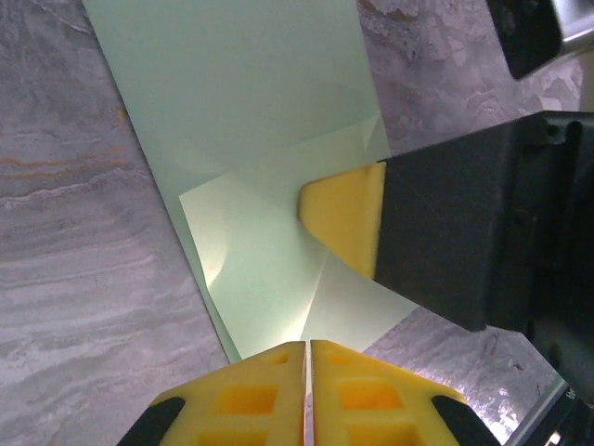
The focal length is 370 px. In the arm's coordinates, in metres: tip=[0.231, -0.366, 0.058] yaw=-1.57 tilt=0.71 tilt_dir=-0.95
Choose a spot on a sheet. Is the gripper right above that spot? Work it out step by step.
Sheet: pixel (251, 121)
Spot straight below the gripper: (237, 318)
Gap right in the picture ≈ 0.005 m
Gap up in the picture ≈ 0.069 m
Picture right, in the arm's axes = (cos(yaw), sin(yaw)) = (cos(-1.57), sin(-1.57)) = (0.001, -1.000)
Picture up, in the arm's axes = (-sin(yaw), cos(yaw)) = (1.000, 0.001)
Move = gap right × picture right + gap up × picture up = 0.005 × (0.001, -1.000) + 0.069 × (1.000, 0.001) = (0.069, -0.005) m
New position = tip + move = (0.231, -0.366) + (0.069, -0.005) = (0.300, -0.371) m
Distance to move = √(0.069² + (-0.005)²) = 0.069 m
Lined up (within 0.02 m)? 0.069 ≥ 0.02, so no
